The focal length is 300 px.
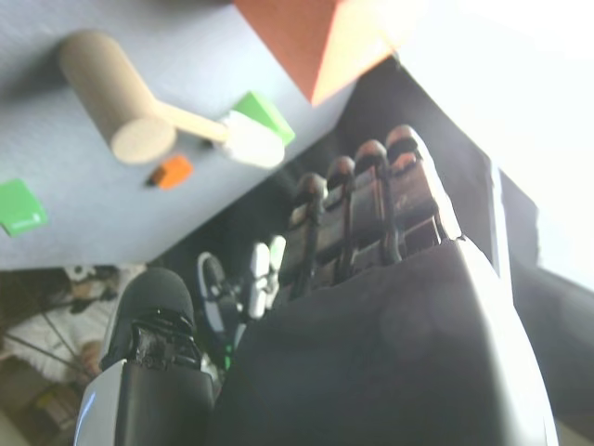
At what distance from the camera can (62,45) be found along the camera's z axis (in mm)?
179

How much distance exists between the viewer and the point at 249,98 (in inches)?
15.21
